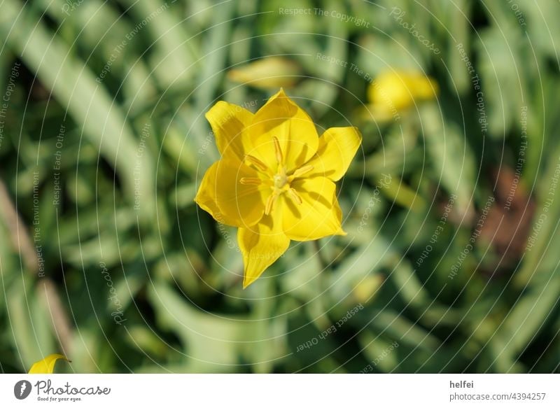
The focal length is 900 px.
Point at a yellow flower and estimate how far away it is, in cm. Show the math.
Location: (275, 178)
Edges: (254, 280), (283, 92)
Size in the image = √((283 - 254)² + (280 - 92)²) = 190 px
Real size ≈ 6.4 cm
Depth = focal length × real size / size in the image = 900 × 6.4 / 190 = 30.3 cm
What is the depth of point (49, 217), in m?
0.328
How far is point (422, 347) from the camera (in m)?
0.325
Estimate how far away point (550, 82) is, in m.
0.325
